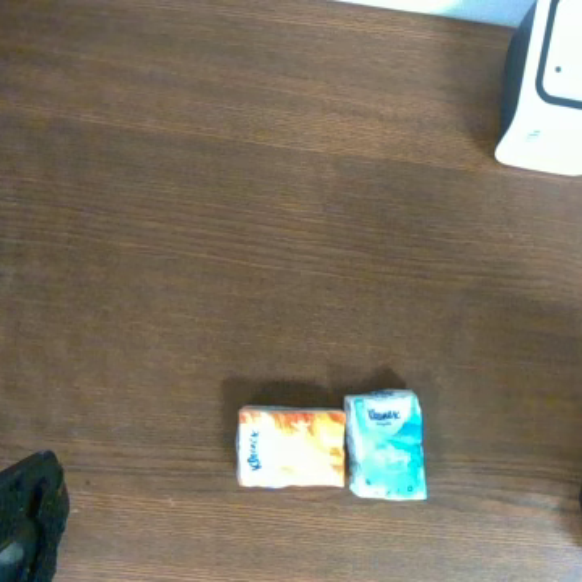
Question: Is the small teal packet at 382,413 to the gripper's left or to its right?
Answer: For the small teal packet at 382,413, it's right.

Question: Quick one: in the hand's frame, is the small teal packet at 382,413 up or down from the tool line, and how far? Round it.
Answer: Shift 0.17 m down.

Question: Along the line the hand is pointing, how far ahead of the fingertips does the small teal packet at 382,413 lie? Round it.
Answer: 0.22 m in the pointing direction.

